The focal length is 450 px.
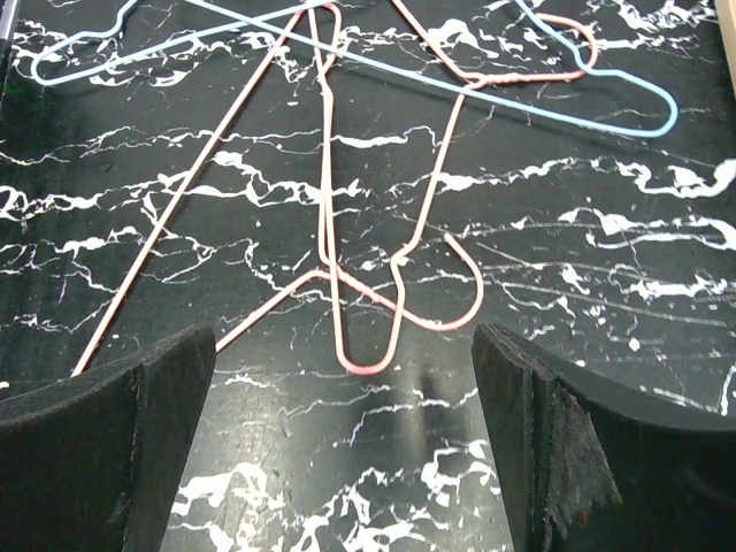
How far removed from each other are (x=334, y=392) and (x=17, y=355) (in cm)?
21.2

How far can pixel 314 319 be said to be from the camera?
292 mm

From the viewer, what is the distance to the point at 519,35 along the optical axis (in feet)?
1.12

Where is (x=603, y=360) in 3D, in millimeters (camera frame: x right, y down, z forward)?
(144, 49, 276)

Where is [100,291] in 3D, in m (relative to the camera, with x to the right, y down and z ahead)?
(-0.182, 0.008, 0.305)

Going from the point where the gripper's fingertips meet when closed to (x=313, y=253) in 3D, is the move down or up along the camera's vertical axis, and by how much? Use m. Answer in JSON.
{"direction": "up", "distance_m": 0.035}

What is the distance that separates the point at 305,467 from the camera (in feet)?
0.88

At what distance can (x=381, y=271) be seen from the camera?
0.979 ft

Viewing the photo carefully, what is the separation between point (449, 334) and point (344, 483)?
0.11m

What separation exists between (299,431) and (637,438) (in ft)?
0.77

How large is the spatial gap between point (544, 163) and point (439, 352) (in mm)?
151

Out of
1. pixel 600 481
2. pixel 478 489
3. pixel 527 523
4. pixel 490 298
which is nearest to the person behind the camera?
pixel 600 481

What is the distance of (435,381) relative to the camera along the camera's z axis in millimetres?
278

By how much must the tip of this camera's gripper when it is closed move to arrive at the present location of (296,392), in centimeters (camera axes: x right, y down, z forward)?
(-3.7, 5.3, 13.1)

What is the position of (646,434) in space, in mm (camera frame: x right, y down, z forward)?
(39, 22, 63)

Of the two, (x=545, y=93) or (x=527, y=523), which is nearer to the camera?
(x=527, y=523)

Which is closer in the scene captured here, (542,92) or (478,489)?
(478,489)

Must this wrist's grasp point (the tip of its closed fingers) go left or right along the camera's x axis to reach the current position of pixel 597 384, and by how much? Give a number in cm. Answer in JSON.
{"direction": "right", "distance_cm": 5.5}

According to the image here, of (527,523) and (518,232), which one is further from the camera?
(518,232)

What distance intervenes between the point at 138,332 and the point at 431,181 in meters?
0.22

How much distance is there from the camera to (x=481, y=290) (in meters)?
0.29

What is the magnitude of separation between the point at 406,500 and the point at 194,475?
0.13 metres

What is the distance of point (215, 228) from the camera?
0.31 metres

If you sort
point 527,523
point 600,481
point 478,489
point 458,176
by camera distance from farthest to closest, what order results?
1. point 458,176
2. point 478,489
3. point 527,523
4. point 600,481

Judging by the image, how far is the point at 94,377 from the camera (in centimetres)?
9.3

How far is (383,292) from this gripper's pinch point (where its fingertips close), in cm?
14.6

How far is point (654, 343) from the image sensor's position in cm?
27.7
